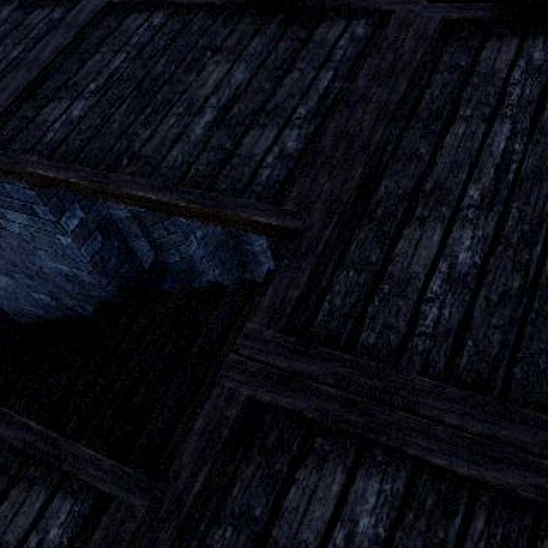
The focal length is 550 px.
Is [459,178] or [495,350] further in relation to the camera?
[459,178]

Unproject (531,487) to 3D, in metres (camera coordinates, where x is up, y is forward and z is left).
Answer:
(-0.80, 2.01, -0.96)

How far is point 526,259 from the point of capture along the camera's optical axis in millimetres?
2656

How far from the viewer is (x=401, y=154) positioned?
3.25m

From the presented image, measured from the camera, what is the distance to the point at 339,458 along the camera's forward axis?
7.35 ft

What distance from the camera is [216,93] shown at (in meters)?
4.01

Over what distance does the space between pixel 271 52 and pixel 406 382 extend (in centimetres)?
283

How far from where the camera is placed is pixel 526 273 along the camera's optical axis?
2611 mm

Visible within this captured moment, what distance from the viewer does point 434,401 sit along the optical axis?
7.48ft

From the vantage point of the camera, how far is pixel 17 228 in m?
5.08

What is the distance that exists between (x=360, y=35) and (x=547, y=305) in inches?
98.1

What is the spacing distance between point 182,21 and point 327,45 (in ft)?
4.61

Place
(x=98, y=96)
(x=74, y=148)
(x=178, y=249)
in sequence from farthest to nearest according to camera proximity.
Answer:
(x=178, y=249)
(x=98, y=96)
(x=74, y=148)

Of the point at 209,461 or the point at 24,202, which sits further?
the point at 24,202

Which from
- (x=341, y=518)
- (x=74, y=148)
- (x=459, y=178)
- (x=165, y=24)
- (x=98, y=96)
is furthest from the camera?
(x=165, y=24)

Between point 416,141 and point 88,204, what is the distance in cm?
293

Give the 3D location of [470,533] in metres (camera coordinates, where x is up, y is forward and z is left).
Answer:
(-0.97, 1.98, -0.72)

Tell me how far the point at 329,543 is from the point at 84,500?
1.10m

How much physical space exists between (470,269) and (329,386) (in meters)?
0.90

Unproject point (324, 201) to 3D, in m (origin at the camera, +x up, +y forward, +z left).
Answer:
(0.39, 3.11, -0.28)

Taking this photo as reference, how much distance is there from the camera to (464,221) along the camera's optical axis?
287 cm

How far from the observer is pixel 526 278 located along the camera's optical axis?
102 inches

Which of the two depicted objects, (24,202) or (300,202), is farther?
(24,202)
